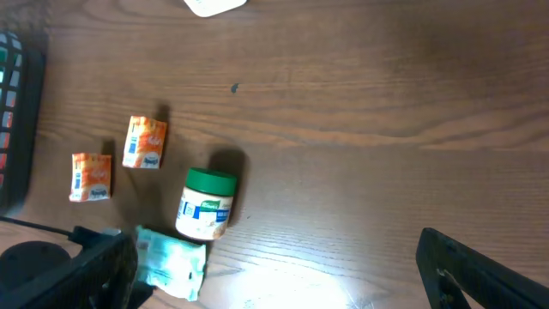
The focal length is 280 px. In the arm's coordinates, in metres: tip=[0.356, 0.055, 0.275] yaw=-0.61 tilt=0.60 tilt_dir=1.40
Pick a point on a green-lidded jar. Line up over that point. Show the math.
Green-lidded jar: at (210, 184)
Where the gripper would land: (332, 202)
Gap right in the picture ~ -0.145 m
Gap up in the picture ~ 0.022 m
Picture right, in the arm's axes = (cos(yaw), sin(yaw)) = (cos(-0.61), sin(-0.61)) = (0.820, -0.573)
Picture up, in the arm's axes = (-sin(yaw), cos(yaw)) = (0.573, 0.820)
Move = gap right * picture right + gap up * picture up = -0.145 * (0.820, -0.573) + 0.022 * (0.573, 0.820) = (-0.106, 0.101) m
Goal = tip + move = (0.356, 0.055) + (-0.106, 0.101) = (0.250, 0.156) m
Distance to move = sqrt((-0.106)**2 + 0.101**2) = 0.146 m
Lined up to begin with (within 0.02 m)? 0.146 >= 0.02, so no
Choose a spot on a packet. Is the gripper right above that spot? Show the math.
Packet: at (146, 136)
Where the gripper would land: (332, 202)
Gap right in the picture ~ -0.261 m
Gap up in the picture ~ 0.090 m
Picture right, in the arm's axes = (cos(yaw), sin(yaw)) = (cos(-0.61), sin(-0.61)) = (0.820, -0.573)
Picture up, in the arm's axes = (-sin(yaw), cos(yaw)) = (0.573, 0.820)
Move = gap right * picture right + gap up * picture up = -0.261 * (0.820, -0.573) + 0.090 * (0.573, 0.820) = (-0.162, 0.223) m
Goal = tip + move = (0.356, 0.055) + (-0.162, 0.223) = (0.194, 0.278) m
Distance to move = sqrt((-0.162)**2 + 0.223**2) = 0.276 m
Lined up (within 0.02 m)? 0.276 >= 0.02, so no
